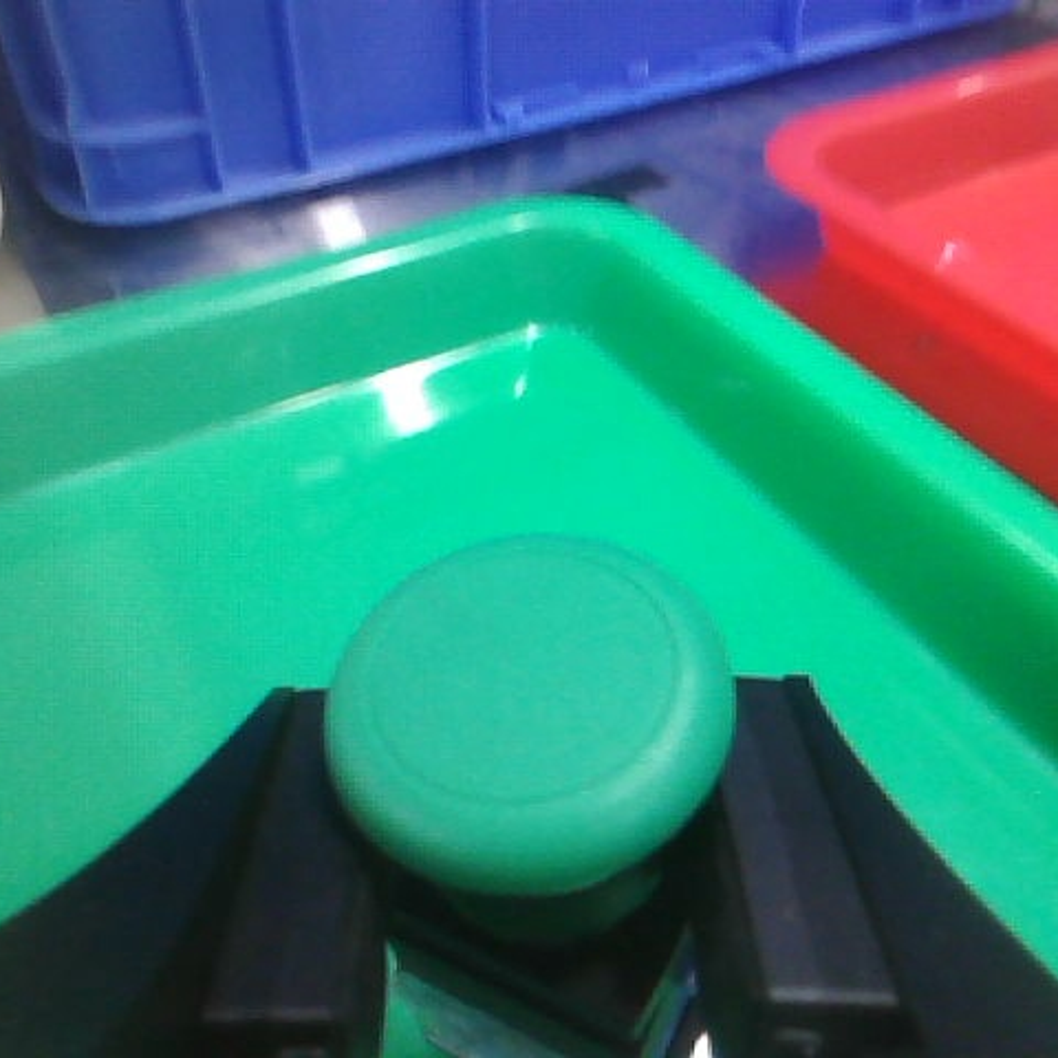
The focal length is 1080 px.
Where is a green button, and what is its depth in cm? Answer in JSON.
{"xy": [532, 715], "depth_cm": 9.5}
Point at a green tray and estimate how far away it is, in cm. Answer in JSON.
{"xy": [139, 508], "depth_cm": 24.6}
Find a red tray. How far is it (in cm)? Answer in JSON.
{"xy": [1052, 210], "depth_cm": 34.8}
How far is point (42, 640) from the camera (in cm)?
21.9
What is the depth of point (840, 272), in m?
0.306
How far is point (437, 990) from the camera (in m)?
0.109
